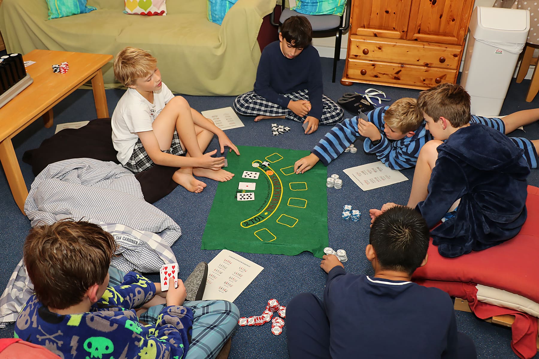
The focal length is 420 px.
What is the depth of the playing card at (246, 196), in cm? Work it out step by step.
Opposite edges: (236, 197), (254, 196)
True span ~ 10.6 cm
Span in the image = sqrt((254 - 236)**2 + (197 - 196)**2) = 18 px
Depth = focal length * true span / span in the image = 420 * 10.6 / 18 = 247.3 cm
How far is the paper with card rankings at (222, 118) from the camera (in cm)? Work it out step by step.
Opposite edges: (201, 112), (244, 125)
True span ~ 35.4 cm
Span in the image = sqrt((244 - 201)**2 + (125 - 112)**2) = 45 px
Depth = focal length * true span / span in the image = 420 * 35.4 / 45 = 330.4 cm
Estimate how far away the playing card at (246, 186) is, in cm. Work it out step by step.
Opposite edges: (238, 185), (255, 186)
True span ~ 10.6 cm
Span in the image = sqrt((255 - 238)**2 + (186 - 185)**2) = 17 px
Depth = focal length * true span / span in the image = 420 * 10.6 / 17 = 261.9 cm
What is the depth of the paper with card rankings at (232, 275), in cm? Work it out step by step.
Opposite edges: (243, 256), (203, 300)
True span ~ 28.6 cm
Span in the image = sqrt((243 - 203)**2 + (300 - 256)**2) = 59 px
Depth = focal length * true span / span in the image = 420 * 28.6 / 59 = 203.6 cm
